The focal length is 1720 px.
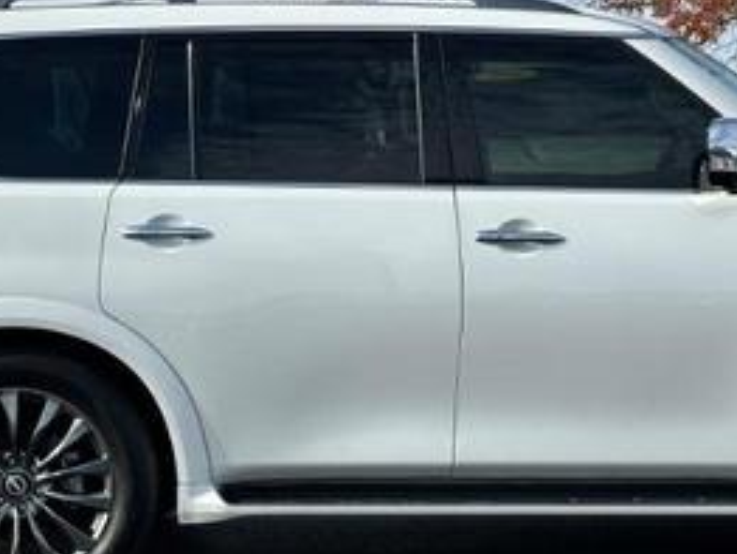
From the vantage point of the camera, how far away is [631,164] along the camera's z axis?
5302 mm

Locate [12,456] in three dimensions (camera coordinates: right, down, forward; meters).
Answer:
(-1.09, 0.55, 5.37)

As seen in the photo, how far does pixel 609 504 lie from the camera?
5.18 meters

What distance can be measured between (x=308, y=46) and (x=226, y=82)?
0.28 meters

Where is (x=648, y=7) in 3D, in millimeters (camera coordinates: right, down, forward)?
(3821, -3690, 23244)

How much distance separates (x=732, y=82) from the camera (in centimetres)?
547

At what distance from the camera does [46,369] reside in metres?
5.32

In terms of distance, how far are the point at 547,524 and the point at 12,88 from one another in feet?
8.63

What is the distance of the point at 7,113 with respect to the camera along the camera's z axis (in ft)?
17.9

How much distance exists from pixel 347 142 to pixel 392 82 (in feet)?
0.79

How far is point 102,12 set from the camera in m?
5.54

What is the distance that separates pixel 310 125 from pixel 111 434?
1.13 meters

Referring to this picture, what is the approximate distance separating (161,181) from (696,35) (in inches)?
731

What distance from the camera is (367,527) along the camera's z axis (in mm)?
6643

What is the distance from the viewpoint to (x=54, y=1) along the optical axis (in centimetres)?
569

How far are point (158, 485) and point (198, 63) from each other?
4.34 ft

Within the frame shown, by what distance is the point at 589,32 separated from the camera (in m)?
5.40

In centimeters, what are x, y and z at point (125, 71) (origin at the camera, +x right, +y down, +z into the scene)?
(-76, -65, 547)
